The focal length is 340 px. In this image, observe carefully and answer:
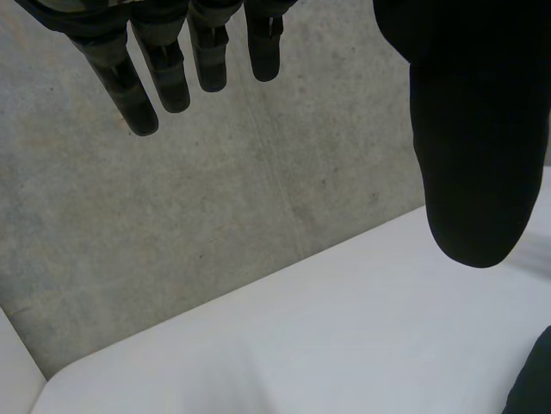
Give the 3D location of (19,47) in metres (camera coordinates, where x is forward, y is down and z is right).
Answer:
(0.552, -0.266, -0.423)

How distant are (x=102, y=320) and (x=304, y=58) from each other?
669mm

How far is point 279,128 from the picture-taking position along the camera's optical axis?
70.9cm

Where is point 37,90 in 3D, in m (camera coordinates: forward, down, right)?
(0.569, -0.204, -0.406)

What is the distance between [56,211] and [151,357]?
31.7cm

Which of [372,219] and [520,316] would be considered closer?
[520,316]

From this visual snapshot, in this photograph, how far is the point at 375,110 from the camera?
76.9 centimetres

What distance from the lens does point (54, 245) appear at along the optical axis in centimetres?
61.9

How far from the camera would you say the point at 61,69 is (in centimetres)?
57.4

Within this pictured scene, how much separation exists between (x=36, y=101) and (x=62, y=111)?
0.133 feet

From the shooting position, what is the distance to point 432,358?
412mm

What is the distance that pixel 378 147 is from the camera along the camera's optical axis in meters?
0.787

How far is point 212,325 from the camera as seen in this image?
641mm

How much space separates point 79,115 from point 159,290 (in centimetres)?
36.3

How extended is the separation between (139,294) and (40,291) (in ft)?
0.570

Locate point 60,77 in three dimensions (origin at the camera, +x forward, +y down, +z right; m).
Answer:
(0.576, -0.228, -0.371)

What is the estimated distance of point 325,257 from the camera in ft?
2.475

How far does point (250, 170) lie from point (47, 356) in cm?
53.6

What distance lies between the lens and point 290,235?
2.488ft

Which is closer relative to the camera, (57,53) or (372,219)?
(57,53)
